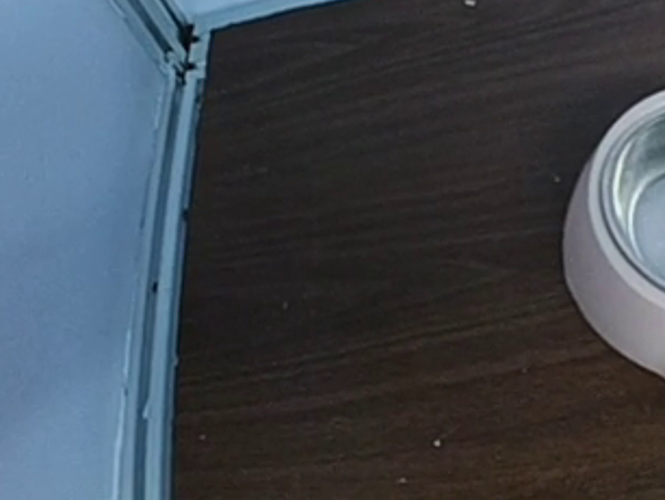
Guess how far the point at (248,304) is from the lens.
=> It's about 0.428 m away.
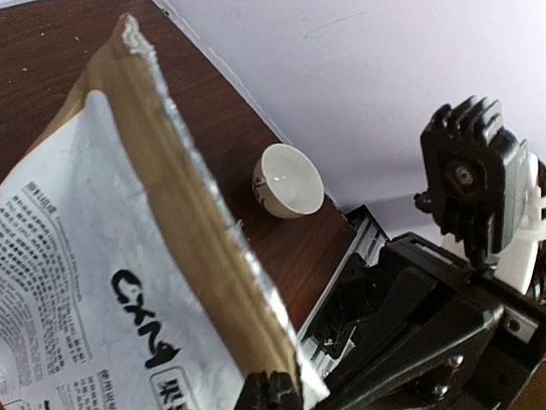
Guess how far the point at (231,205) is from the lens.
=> It's about 0.484 m away.
